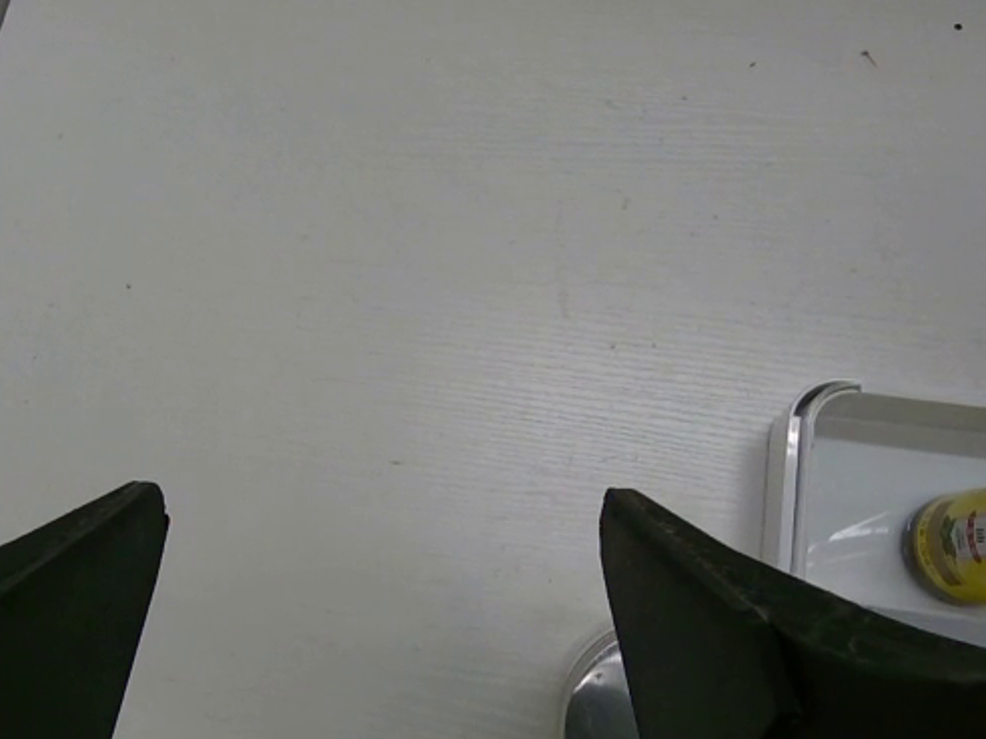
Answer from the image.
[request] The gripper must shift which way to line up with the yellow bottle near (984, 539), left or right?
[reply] Right
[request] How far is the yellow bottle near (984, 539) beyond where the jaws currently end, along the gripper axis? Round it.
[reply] 5 cm
